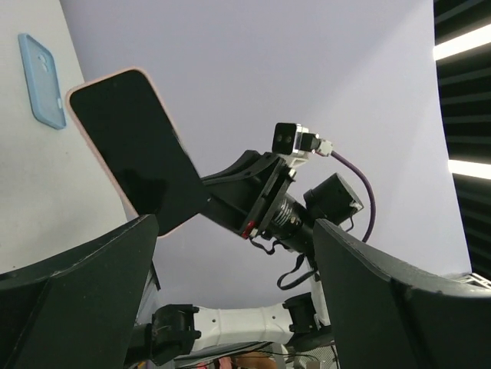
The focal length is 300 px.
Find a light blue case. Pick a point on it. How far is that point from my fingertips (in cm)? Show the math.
Where the fingertips would meet: at (233, 222), depth ~ 14.9 cm
Light blue case: at (42, 81), depth ~ 51.2 cm
Forward = object depth - fingertip depth = 51.2 - 14.9 = 36.3 cm
Right of the fingertips ~ -34.1 cm
Down from the fingertips ~ -20.0 cm
Distance = sqrt(forward**2 + right**2 + down**2) = sqrt(36.3**2 + (-34.1)**2 + (-20.0)**2) = 53.7 cm
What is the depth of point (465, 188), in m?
2.409
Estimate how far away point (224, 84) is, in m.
0.774
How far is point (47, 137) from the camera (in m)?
0.500
